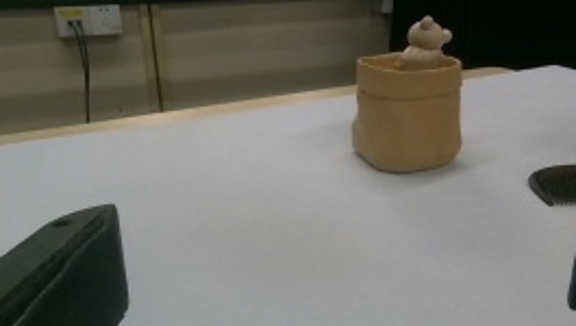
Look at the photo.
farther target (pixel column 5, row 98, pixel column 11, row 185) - Pixel column 5, row 98
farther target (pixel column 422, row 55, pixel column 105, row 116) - Pixel column 105, row 116
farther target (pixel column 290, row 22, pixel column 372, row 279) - Pixel column 290, row 22
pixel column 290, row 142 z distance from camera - 0.412 metres
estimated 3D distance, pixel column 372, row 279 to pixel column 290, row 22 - 1.546 metres
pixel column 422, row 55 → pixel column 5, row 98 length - 1.342 metres
